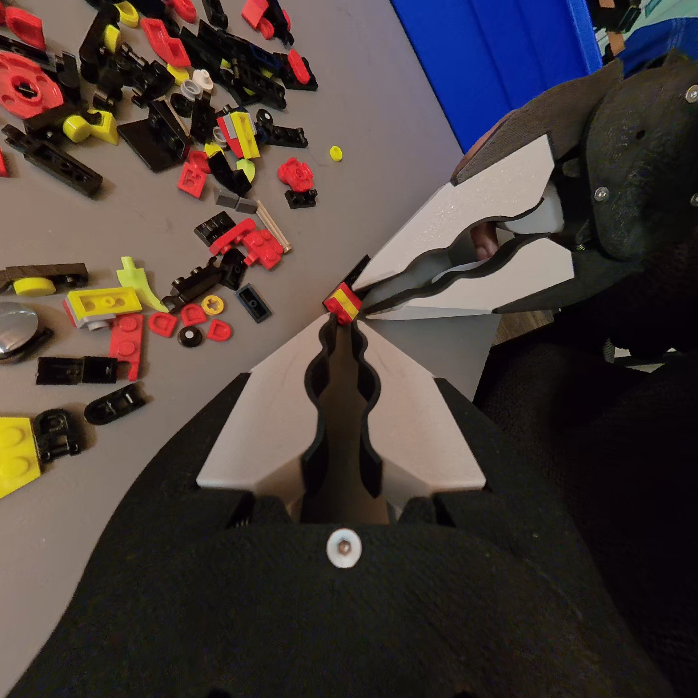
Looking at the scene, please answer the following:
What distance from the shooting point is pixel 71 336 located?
0.292 ft

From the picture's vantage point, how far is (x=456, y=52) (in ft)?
0.815

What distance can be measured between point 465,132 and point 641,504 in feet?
1.053

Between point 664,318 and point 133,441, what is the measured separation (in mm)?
390

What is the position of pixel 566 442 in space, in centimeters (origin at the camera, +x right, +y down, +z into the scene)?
(14.8, 6.4, 19.9)

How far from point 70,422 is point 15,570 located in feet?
0.123

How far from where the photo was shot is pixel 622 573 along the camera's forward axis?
0.138 m

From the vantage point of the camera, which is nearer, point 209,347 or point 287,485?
point 287,485

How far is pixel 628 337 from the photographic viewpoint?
28.7 cm

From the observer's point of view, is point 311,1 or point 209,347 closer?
point 209,347

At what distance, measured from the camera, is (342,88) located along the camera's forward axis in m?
0.191

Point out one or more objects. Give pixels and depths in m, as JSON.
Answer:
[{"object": "grey table", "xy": [358, 132], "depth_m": 0.196}, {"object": "blue bin", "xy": [491, 56], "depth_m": 0.238}]

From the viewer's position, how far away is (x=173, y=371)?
0.105 metres

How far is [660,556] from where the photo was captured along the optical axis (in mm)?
134

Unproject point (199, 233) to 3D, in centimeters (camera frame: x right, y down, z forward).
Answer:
(-5.9, -4.6, 11.6)

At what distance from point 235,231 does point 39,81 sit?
2.62 inches

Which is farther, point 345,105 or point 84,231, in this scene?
point 345,105

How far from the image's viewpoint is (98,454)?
0.089 meters
